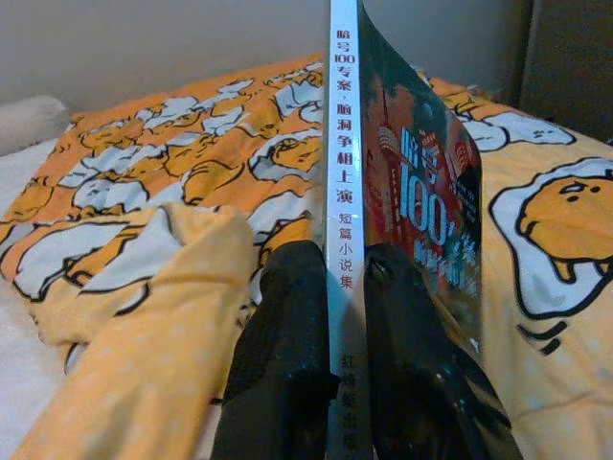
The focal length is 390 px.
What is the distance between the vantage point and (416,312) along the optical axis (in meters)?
0.07

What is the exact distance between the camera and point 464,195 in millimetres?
200

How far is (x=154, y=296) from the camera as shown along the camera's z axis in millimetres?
334

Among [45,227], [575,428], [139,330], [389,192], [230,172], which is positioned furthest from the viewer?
[230,172]

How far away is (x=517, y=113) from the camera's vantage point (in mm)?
614

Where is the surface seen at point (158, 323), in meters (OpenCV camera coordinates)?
(-0.121, 0.074, 0.314)

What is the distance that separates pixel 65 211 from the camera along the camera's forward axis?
0.66 metres

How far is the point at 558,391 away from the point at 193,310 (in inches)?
11.00

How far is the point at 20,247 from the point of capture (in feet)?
1.60

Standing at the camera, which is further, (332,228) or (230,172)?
(230,172)

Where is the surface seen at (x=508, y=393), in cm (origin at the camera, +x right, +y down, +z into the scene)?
(14.0, 11.4, 27.3)

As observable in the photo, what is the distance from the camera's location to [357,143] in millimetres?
107

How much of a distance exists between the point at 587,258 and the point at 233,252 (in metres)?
0.32

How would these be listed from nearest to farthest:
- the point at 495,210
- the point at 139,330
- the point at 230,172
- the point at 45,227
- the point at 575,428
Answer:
the point at 575,428 → the point at 139,330 → the point at 495,210 → the point at 45,227 → the point at 230,172

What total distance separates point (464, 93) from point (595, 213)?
42.7 centimetres

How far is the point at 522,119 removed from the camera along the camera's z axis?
0.59 m

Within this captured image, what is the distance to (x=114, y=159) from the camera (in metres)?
0.81

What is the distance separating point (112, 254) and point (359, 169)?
40.5 centimetres

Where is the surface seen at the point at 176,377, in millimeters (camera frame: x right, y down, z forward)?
(-95, 105, 281)

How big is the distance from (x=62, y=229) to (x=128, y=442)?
0.34m

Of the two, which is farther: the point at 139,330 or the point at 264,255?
the point at 264,255

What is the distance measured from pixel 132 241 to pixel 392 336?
431 millimetres

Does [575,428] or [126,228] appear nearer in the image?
[575,428]
